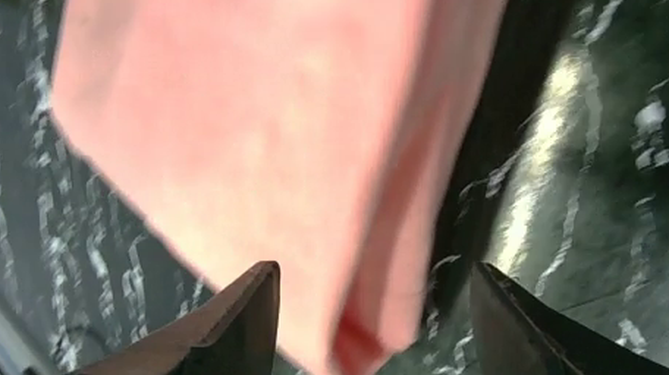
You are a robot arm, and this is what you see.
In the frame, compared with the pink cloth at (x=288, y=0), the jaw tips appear lower.
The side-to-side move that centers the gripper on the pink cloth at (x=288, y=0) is 0.029 m to the left.
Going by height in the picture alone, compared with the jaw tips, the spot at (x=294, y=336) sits lower.
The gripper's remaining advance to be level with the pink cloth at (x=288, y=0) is 0.094 m.
